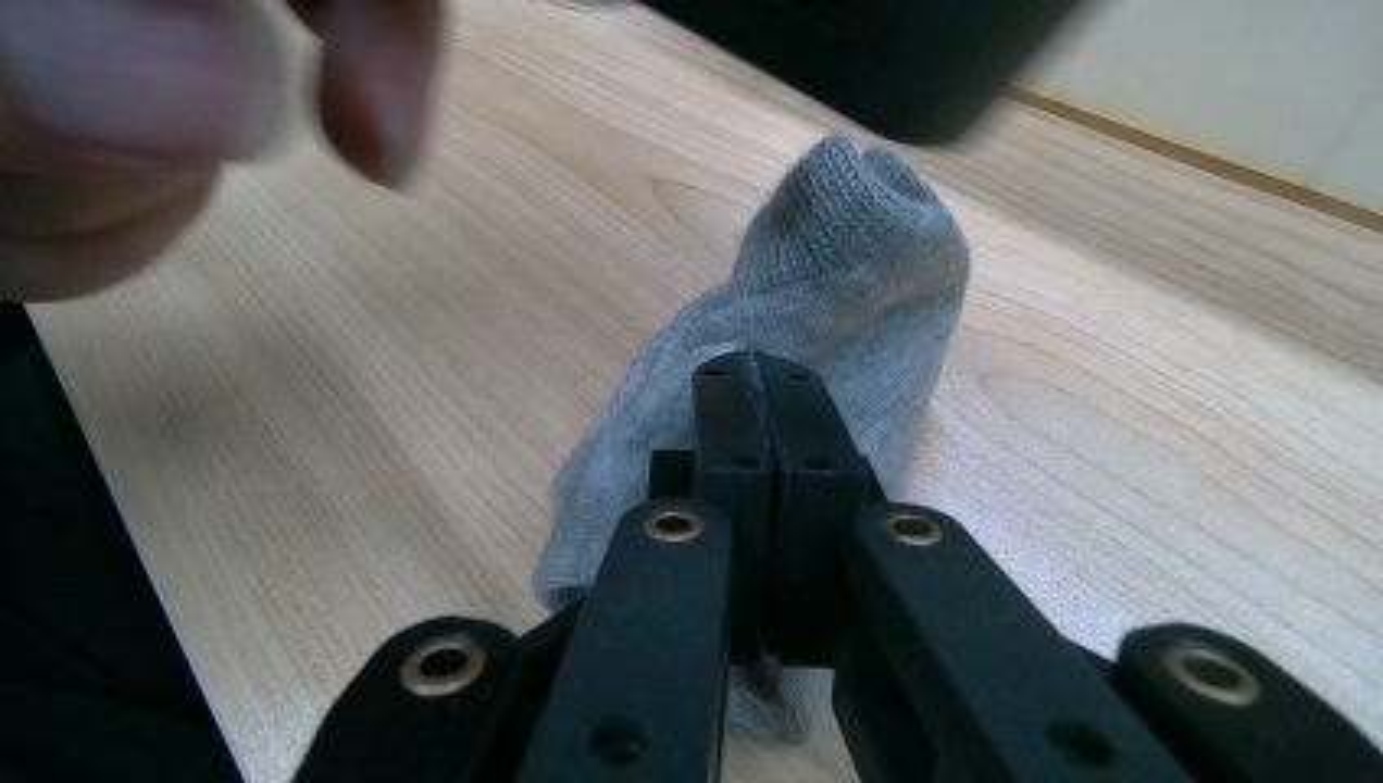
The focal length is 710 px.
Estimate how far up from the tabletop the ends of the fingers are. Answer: 20 millimetres
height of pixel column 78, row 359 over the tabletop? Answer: 0 millimetres
